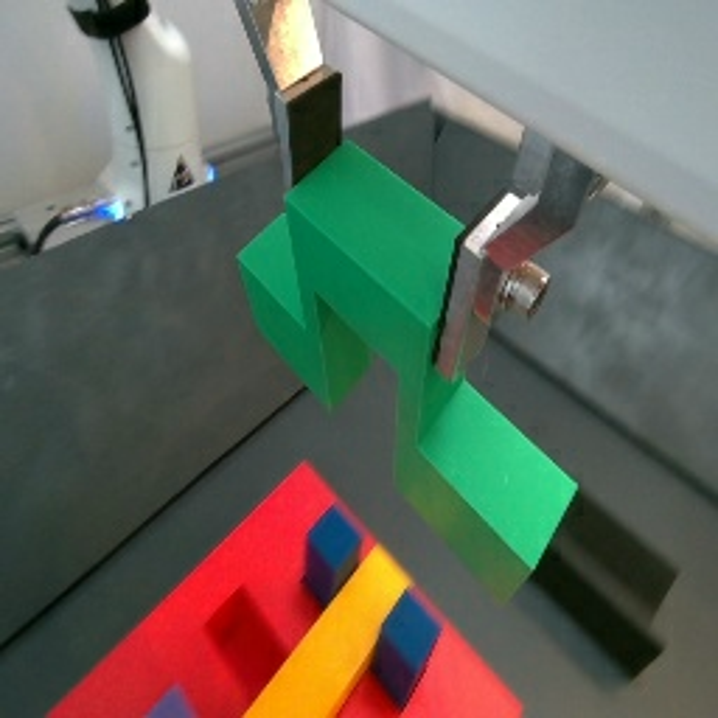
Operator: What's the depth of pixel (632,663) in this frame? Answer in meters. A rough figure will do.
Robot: about 0.38 meters
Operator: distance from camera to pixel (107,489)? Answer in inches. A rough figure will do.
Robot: about 16 inches
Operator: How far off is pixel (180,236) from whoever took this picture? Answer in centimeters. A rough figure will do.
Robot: about 45 centimeters
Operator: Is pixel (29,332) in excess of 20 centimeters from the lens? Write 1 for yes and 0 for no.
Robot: 1
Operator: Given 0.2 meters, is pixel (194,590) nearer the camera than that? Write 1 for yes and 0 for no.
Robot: 0
